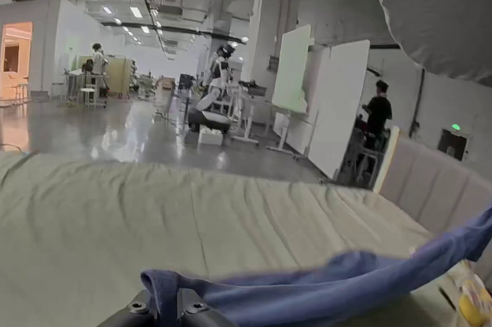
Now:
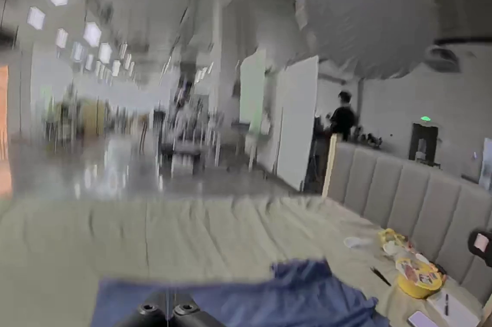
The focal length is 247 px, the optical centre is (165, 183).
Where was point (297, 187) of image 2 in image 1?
[330, 175]
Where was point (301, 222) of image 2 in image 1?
[364, 221]
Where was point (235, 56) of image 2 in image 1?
[274, 29]
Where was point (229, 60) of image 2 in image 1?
[267, 33]
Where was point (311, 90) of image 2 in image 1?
[359, 74]
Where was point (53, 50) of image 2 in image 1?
[81, 5]
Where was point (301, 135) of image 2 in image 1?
[341, 121]
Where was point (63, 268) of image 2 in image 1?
[84, 264]
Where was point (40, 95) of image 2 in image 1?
[65, 49]
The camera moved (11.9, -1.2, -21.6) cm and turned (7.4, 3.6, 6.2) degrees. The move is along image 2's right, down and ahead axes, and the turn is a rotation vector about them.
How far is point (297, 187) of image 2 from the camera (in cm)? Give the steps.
In image 1: (330, 175)
Lens distortion: too large to triangulate
Estimated depth ~ 298.7 cm
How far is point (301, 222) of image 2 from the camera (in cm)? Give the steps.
In image 1: (364, 221)
Lens distortion: too large to triangulate
Estimated depth ~ 95.1 cm
